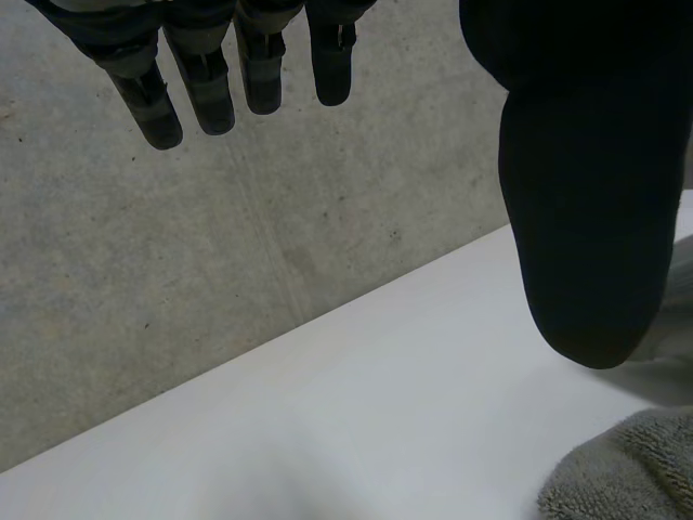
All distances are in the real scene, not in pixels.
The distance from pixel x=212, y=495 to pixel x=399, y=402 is 7.7 inches.
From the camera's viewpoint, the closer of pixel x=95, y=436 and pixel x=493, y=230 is pixel x=95, y=436.
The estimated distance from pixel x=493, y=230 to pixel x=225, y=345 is 21.8 inches.
